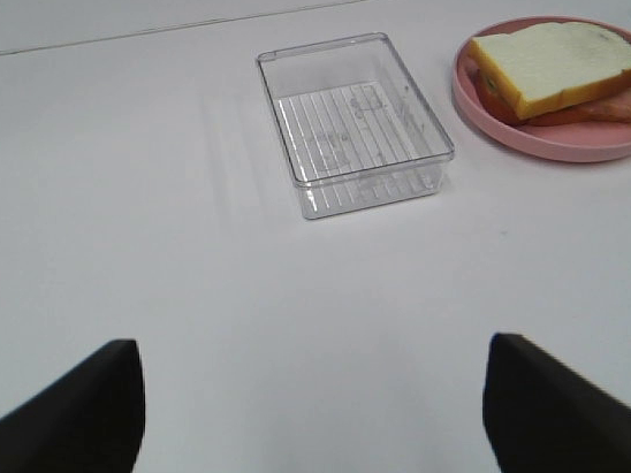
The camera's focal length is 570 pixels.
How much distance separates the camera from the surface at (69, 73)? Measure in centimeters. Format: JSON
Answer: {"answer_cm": 62.2}
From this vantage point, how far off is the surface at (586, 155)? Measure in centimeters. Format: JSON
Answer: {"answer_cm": 49.2}
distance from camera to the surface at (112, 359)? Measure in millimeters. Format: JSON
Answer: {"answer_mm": 105}
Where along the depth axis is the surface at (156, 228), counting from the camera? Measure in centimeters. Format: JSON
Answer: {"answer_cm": 47.4}
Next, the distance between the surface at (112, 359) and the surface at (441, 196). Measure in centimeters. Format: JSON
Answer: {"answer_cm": 41.5}
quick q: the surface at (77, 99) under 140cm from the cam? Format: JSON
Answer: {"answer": true}
